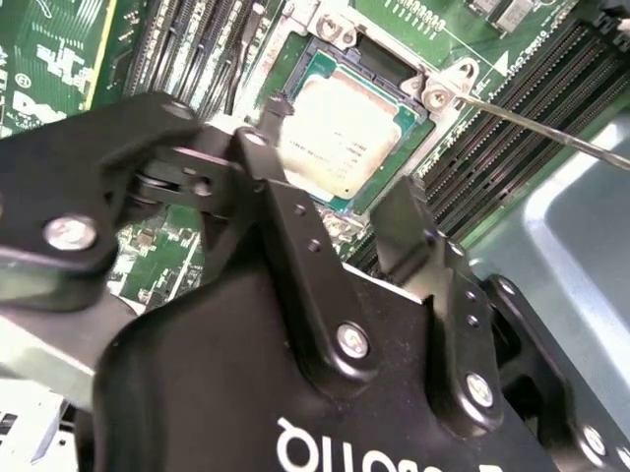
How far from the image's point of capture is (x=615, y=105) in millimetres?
148

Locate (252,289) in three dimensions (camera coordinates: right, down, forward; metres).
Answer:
(-0.011, 0.011, 0.075)

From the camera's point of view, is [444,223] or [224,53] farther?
[444,223]

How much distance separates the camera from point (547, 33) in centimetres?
13.3

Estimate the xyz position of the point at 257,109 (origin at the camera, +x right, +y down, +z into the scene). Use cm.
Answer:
(-2.1, -4.8, 14.9)

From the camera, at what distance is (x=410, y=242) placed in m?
0.131

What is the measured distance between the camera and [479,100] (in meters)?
0.136

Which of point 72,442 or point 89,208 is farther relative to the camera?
point 72,442

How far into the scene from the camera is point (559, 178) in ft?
0.546

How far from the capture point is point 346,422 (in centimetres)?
6.3

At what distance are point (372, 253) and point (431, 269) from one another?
0.259ft

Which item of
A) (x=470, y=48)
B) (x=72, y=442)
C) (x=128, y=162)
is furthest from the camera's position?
(x=72, y=442)

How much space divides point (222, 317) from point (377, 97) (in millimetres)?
105

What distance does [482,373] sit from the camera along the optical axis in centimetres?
7.9

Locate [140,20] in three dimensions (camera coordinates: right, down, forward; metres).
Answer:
(-0.055, -0.068, 0.123)

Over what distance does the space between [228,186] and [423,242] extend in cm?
6.4

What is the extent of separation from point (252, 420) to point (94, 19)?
14.1cm

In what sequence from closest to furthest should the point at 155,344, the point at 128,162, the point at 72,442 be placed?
the point at 155,344 → the point at 128,162 → the point at 72,442

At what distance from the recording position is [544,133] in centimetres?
10.5

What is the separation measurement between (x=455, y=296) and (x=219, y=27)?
11.4cm

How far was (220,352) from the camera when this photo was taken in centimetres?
6.1

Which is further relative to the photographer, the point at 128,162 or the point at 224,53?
the point at 224,53

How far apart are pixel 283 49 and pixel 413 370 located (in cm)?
11.3
